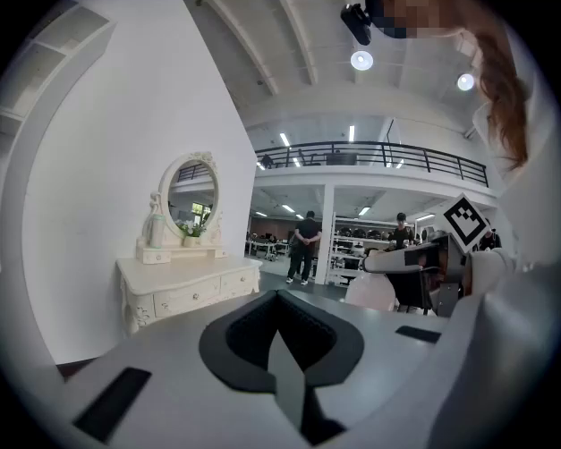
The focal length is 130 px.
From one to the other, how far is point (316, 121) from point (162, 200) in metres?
5.111

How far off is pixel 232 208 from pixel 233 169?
1.353ft

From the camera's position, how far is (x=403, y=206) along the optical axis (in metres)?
3.350

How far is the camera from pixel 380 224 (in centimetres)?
287.2

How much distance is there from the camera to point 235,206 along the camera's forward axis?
4.647 feet

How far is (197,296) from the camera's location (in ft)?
1.863

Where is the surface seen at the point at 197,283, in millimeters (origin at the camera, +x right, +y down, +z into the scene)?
(-409, 294, 571)

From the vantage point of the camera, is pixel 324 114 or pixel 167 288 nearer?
pixel 167 288

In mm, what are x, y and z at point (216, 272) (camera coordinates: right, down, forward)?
(-372, 278, 713)

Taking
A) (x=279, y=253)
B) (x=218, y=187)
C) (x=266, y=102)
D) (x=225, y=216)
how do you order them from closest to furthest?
(x=218, y=187)
(x=225, y=216)
(x=266, y=102)
(x=279, y=253)

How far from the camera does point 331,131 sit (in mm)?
4171

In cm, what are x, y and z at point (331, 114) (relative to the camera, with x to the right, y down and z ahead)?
(169.8, -363.4, 359.6)

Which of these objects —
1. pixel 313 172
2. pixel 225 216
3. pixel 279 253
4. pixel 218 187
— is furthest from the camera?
pixel 279 253

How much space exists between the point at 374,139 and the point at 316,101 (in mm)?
2629

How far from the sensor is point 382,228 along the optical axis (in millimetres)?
2937

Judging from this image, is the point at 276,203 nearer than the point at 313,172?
No

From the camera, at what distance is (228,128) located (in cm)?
114.2

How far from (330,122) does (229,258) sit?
5173mm

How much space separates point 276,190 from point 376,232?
303.4 centimetres

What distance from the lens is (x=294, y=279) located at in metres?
3.177

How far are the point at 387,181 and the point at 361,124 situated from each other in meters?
2.683

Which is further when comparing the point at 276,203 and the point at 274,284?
the point at 276,203

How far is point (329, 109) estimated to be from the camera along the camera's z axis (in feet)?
11.285
